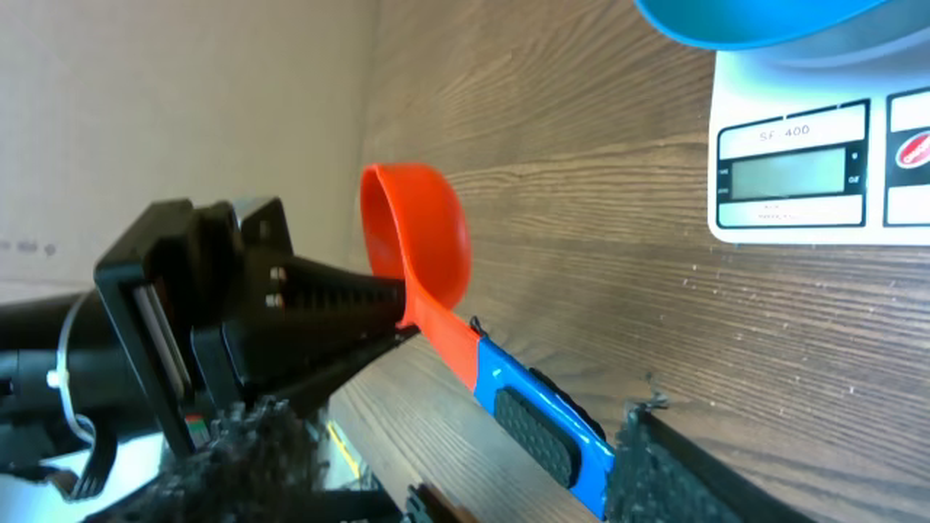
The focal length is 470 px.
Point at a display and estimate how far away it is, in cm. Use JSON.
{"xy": [805, 173], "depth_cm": 22.5}
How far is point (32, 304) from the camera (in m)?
0.159
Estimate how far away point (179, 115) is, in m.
0.723
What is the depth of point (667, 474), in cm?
7.4
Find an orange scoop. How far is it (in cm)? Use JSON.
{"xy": [417, 241], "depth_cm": 16.1}
